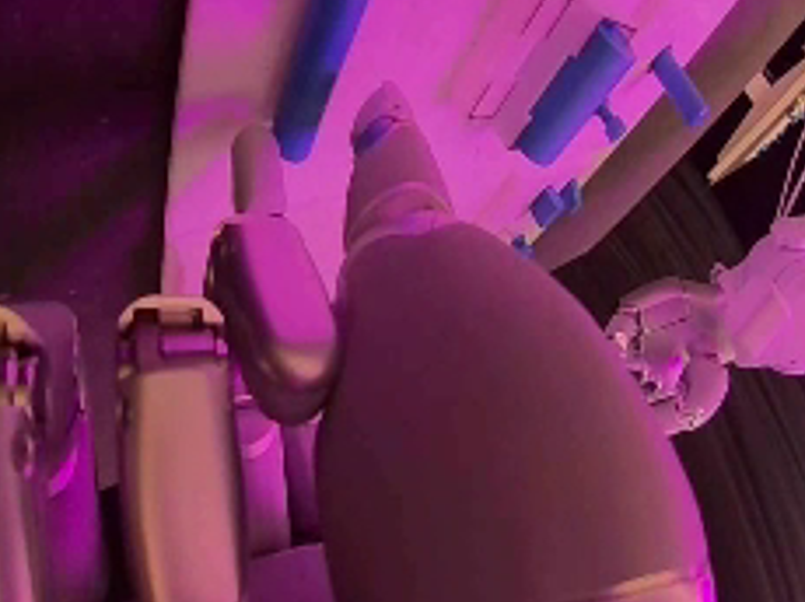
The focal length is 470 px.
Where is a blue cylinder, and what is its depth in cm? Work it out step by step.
Location: (582, 82)
Edge pixels: (526, 152), (625, 34)
Apparent span = √((625 - 526)² + (152 - 34)²) = 154 px
True span ≈ 6.1 cm
Depth = focal length × true span / apparent span = 470 × 6.1 / 154 = 18.6 cm
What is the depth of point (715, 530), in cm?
114.0
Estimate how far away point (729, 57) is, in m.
0.385
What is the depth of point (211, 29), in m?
0.111
